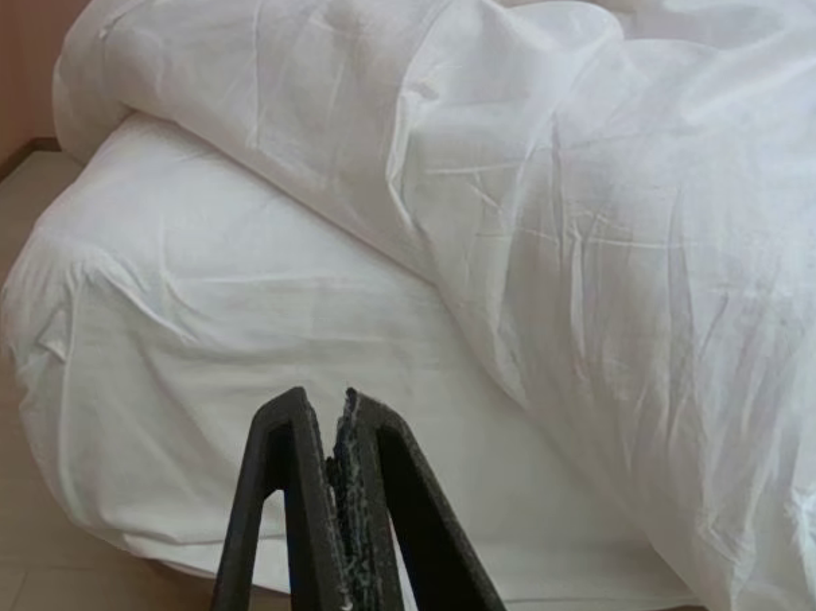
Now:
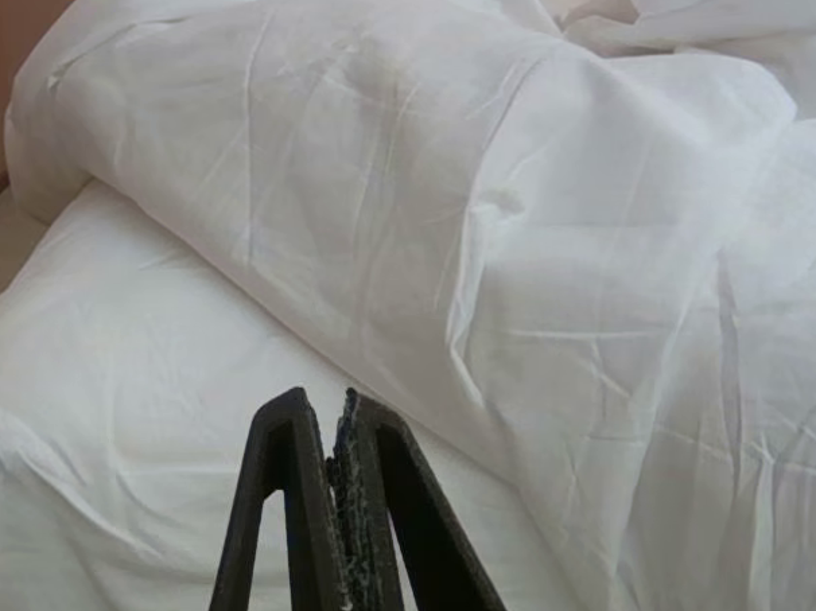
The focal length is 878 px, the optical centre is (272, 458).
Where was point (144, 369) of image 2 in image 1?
[184, 218]
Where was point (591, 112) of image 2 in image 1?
[483, 33]
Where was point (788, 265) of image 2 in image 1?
[593, 121]
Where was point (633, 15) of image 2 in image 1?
out of view
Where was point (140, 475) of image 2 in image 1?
[182, 283]
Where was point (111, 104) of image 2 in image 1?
[152, 47]
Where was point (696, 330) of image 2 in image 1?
[538, 162]
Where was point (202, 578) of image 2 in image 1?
[224, 354]
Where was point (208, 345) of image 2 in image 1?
[227, 203]
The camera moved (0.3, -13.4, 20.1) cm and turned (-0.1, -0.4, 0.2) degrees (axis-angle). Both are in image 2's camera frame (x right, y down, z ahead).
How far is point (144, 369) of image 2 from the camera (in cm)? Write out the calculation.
In image 1: (184, 218)
Lens distortion: small
With the camera's turn undone = (184, 218) rotated by (0.1, 0.4, -0.2) degrees = (189, 217)
Shift in y = 217 − 369 = -152 px
Pixels from centre = 217 − 458 = -241 px
Depth = (focal length × move down − pixels from centre × move ahead) / shift = (878 × (-13.4) − (-241) × 20.1) / (-152) = (-11765.2 − (-4844.1)) / (-152) = -6921.1 / (-152) = 45.5 cm
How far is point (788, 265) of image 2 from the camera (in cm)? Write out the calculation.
In image 1: (593, 121)
Lens distortion: small
With the camera's turn undone = (593, 121) rotated by (0.1, 0.4, -0.2) degrees = (599, 117)
Shift in x = 599 − 788 = -189 px
Pixels from centre = 599 − 272 = 327 px
Depth = (focal length × move right − pixels from centre × move ahead) / shift = (878 × 0.3 − 327 × 20.1) / (-189) = (263.4 − 6572.7) / (-189) = -6309.3 / (-189) = 33.4 cm
